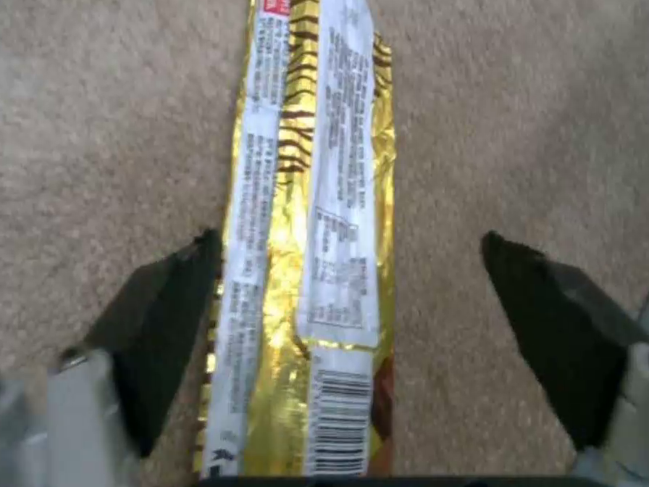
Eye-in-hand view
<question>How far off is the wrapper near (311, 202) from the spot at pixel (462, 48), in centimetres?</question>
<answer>13.6 centimetres.</answer>
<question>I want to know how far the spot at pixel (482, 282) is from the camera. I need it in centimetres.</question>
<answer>17.9 centimetres.</answer>
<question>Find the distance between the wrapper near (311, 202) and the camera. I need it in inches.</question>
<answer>5.6 inches.</answer>
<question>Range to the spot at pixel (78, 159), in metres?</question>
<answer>0.117 metres.</answer>
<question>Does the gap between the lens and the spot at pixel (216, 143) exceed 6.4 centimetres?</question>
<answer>Yes.</answer>
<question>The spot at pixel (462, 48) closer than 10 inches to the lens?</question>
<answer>Yes.</answer>
